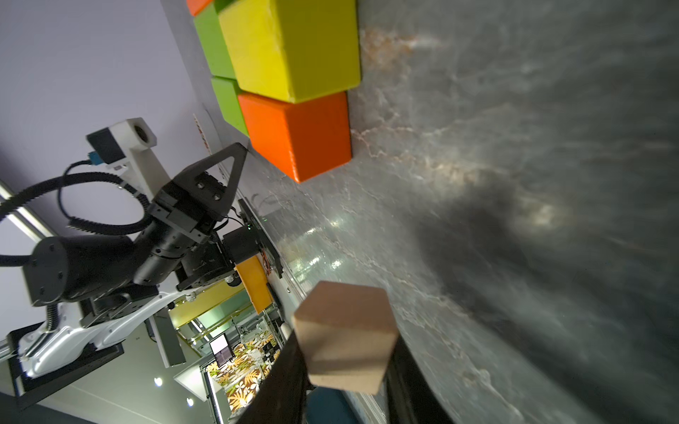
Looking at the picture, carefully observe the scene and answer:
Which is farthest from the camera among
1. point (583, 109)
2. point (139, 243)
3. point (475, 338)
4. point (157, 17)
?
point (157, 17)

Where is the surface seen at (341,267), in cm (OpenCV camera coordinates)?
(0.1, 4.3, 17.9)

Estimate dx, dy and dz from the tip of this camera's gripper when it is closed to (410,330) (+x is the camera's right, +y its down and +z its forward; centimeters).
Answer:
(3.9, 1.4, 3.9)

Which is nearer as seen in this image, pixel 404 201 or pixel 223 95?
pixel 404 201

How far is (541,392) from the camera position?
0.079 meters

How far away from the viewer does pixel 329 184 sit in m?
0.141

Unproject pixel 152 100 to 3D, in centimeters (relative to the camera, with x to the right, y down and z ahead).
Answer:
(-42.1, -22.1, 53.3)

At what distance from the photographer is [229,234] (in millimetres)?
468

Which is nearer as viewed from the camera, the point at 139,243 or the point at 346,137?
the point at 346,137

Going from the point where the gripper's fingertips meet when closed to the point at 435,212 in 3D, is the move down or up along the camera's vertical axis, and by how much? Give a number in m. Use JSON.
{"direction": "up", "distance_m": 0.049}

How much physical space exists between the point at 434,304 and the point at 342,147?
0.254ft

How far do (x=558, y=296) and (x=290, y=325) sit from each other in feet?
2.485

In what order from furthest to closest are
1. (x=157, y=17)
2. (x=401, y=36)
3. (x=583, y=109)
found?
(x=157, y=17), (x=401, y=36), (x=583, y=109)

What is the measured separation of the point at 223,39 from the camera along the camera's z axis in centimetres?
11.3

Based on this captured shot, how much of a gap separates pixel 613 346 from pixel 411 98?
0.258 feet

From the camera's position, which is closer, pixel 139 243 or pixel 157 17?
pixel 139 243

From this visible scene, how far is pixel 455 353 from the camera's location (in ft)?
0.358

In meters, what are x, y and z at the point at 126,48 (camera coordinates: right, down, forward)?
(-0.425, -0.291, 0.470)

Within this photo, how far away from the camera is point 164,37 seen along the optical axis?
488 millimetres

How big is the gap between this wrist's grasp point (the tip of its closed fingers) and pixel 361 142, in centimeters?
7.7

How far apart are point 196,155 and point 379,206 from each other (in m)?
0.686

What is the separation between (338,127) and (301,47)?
3.2 cm

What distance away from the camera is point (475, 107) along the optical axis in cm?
6.0

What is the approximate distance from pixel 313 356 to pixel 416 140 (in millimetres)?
76

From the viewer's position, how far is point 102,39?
1.469ft

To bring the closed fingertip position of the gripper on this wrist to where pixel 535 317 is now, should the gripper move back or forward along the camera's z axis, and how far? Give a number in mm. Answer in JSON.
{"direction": "back", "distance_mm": 25}

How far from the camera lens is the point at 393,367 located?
0.242ft
